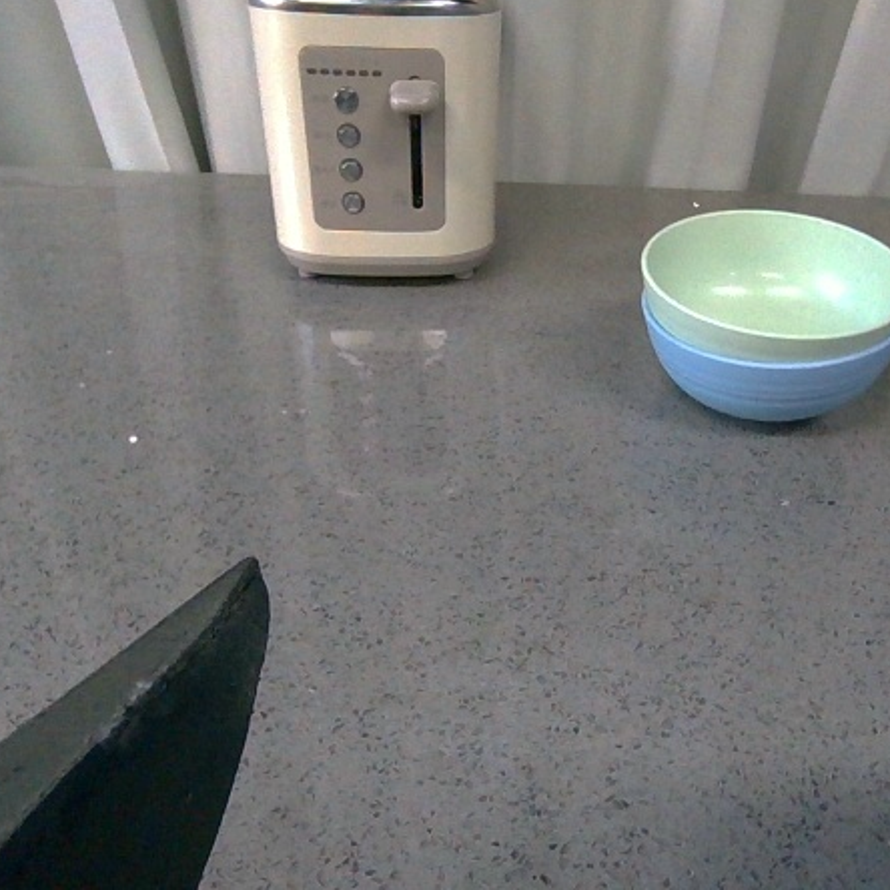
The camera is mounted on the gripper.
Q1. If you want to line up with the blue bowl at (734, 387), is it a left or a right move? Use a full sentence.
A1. Relative to the end effector, the blue bowl at (734, 387) falls on the right.

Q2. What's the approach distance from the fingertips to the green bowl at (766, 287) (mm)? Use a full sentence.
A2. Along the gripper's pointing direction, the green bowl at (766, 287) lies ahead of the fingertips by 379 millimetres.

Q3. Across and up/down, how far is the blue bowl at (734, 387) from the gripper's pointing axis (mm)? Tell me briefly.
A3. You'd move 98 millimetres to the right and 114 millimetres down.

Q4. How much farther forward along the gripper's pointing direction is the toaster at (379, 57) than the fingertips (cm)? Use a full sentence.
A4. To be level with the toaster at (379, 57), the gripper must still advance 42.8 centimetres.

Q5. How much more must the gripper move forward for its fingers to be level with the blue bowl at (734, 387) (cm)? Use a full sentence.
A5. Along the tool axis, the blue bowl at (734, 387) sits beyond the tool tip by 27.2 centimetres.

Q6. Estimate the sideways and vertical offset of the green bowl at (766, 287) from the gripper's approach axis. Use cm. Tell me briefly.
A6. Shift 14.1 centimetres to the right and 10.2 centimetres down.

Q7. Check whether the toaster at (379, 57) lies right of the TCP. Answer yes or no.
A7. No

